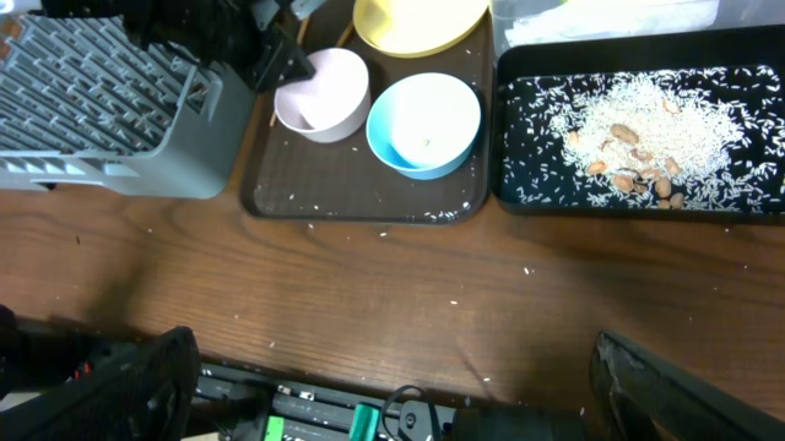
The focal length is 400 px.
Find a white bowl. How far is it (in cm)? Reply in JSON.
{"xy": [323, 104], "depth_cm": 51.7}
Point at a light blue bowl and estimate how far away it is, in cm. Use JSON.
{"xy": [426, 115], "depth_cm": 45.1}
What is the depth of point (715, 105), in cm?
37.6
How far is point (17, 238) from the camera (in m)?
0.599
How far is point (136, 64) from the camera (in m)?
0.612
